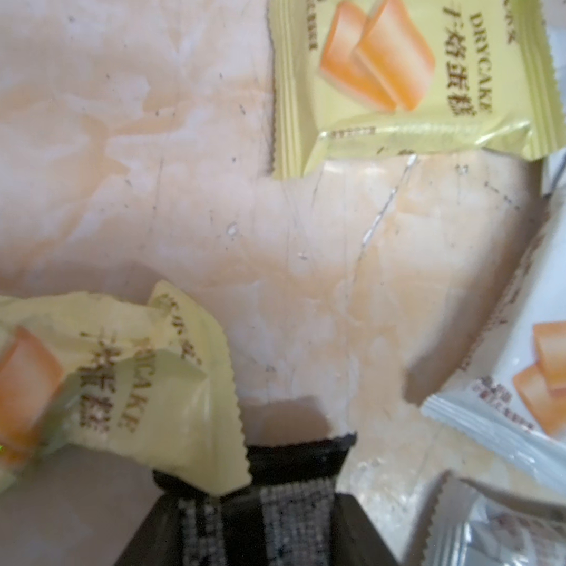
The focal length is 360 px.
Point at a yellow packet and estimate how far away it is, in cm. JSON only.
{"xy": [398, 75], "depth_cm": 9.7}
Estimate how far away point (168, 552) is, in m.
0.078
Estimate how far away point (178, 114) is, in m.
0.106
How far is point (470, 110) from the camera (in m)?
0.100
